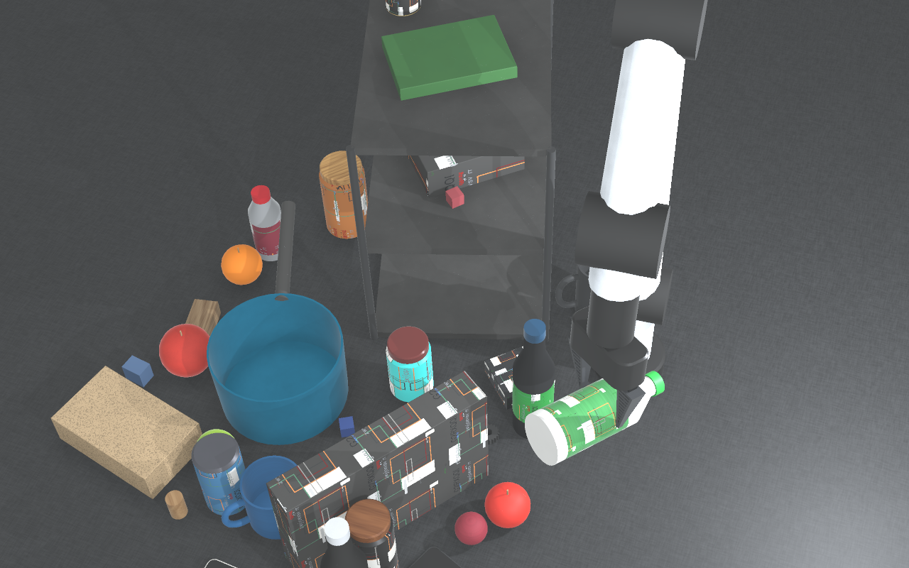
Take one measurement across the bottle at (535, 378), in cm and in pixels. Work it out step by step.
True size ≈ 5.8 cm
Opposite edges: (513, 378), (554, 378)
Apparent size = 554 − 513 = 41 px
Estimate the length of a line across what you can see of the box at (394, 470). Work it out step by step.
True size ≈ 31.7 cm
Opposite edges: (280, 536), (486, 418)
Apparent size = √((486 − 280)² + (536 − 418)²) = 237 px
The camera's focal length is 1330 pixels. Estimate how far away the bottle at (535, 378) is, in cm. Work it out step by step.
Distance = focal length × true size ÷ apparent size = 1330 × 5.8 ÷ 41 = 188.1 cm
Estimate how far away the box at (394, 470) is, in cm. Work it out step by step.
Distance = focal length × true size ÷ apparent size = 1330 × 31.7 ÷ 237 = 177.9 cm
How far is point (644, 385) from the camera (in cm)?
165.8
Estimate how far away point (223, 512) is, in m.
1.835
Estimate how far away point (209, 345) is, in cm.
195.5
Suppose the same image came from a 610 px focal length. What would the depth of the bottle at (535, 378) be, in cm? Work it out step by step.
Distance = focal length × true size ÷ apparent size = 610 × 5.8 ÷ 41 = 86.3 cm
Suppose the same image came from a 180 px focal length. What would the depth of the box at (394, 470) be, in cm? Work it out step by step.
Distance = focal length × true size ÷ apparent size = 180 × 31.7 ÷ 237 = 24.1 cm
